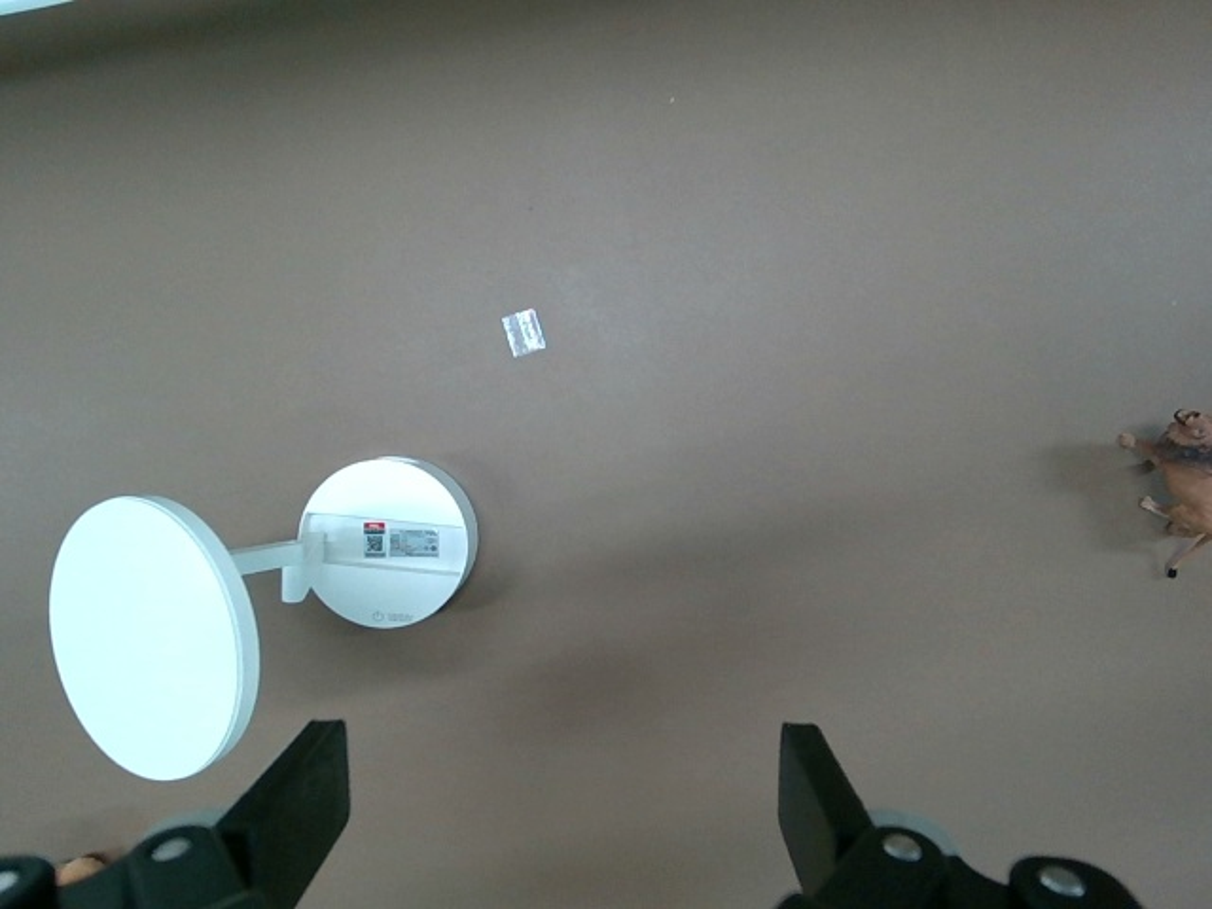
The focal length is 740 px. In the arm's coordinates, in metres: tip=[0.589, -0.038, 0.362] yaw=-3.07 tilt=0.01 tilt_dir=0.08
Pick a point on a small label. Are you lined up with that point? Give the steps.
Small label: pixel (521, 334)
Going straight down, the gripper lands at: (603, 503)
Gap right in the image ≈ -0.056 m
Gap up in the image ≈ 0.123 m
Image right, in the arm's axes = (cos(yaw), sin(yaw)) = (cos(-3.07), sin(-3.07)) = (-0.997, -0.072)
Image up, in the arm's axes = (-sin(yaw), cos(yaw)) = (0.072, -0.997)
Move = gap right × image right + gap up × image up = -0.056 × (-0.997, -0.072) + 0.123 × (0.072, -0.997) = (0.065, -0.119) m
Goal = tip + move = (0.589, -0.038) + (0.065, -0.119) = (0.654, -0.157) m
Length of the move = √(0.065² + (-0.119)²) = 0.136 m
Lined up (within 0.02 m)? 0.136 ≥ 0.02, so no
